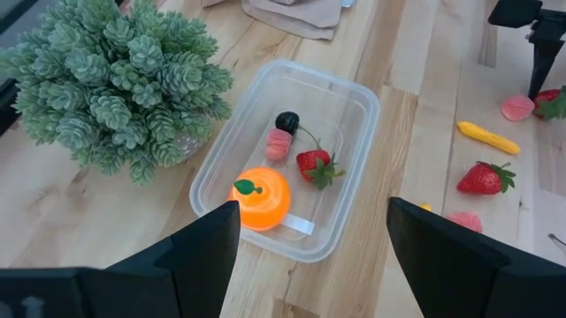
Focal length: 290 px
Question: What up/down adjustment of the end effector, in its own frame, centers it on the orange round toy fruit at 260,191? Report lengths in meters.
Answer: 0.046 m down.

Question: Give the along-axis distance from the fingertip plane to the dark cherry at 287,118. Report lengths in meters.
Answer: 0.191 m.

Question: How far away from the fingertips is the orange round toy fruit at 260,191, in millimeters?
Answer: 126 mm.

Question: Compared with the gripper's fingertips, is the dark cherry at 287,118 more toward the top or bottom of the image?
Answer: Top.

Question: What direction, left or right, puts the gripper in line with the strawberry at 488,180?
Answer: Right.

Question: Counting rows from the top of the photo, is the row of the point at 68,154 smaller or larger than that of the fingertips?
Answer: Smaller.

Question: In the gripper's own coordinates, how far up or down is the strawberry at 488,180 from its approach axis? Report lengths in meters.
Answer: 0.053 m down.

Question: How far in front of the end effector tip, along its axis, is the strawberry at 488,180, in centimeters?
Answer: 15.2 cm.

